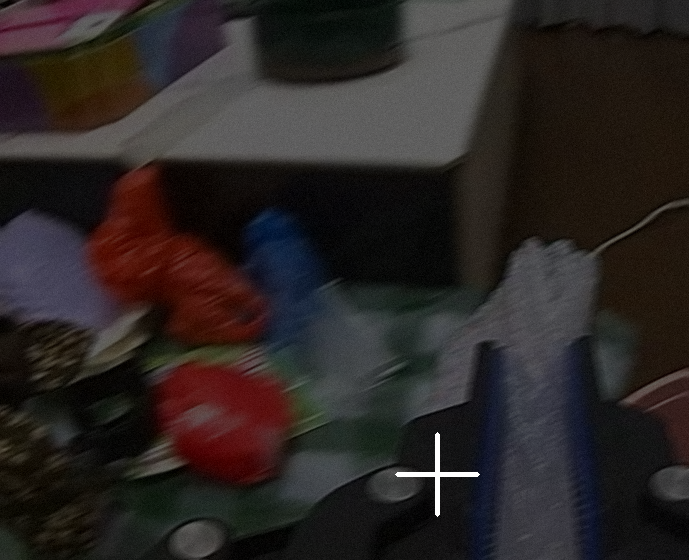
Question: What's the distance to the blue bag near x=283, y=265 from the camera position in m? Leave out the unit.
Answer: 0.403

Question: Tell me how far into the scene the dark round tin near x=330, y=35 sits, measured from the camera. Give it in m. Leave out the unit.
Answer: 0.502

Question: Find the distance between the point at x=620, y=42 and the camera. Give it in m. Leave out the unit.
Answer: 1.863

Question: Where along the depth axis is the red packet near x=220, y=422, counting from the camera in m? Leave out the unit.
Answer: 0.332

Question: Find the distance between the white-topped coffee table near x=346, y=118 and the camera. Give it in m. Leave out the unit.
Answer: 0.455

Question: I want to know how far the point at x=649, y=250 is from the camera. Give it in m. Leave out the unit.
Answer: 0.944

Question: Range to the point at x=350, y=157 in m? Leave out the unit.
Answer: 0.404

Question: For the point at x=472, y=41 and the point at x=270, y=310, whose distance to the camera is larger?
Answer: point at x=472, y=41

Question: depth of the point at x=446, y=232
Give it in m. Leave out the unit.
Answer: 0.415

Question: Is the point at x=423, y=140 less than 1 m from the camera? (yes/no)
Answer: yes

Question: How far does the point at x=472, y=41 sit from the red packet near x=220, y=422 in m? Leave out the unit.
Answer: 0.443

